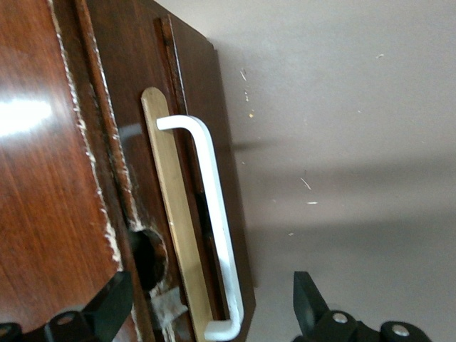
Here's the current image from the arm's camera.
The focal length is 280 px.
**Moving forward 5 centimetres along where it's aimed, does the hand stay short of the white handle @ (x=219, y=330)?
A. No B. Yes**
A.

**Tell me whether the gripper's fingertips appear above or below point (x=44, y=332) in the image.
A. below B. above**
B.

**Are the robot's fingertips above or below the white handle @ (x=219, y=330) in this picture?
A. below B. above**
B.

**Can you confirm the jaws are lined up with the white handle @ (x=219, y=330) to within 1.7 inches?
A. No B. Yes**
A.

